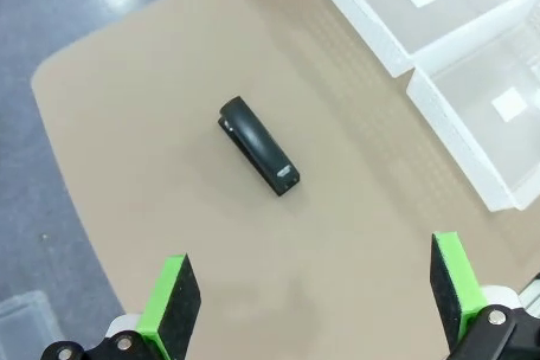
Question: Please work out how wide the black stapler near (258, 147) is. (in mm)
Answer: 34 mm

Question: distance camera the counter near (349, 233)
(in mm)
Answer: 479 mm

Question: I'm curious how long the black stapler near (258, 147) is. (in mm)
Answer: 116 mm

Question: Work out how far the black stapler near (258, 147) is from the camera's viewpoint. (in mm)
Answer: 460 mm

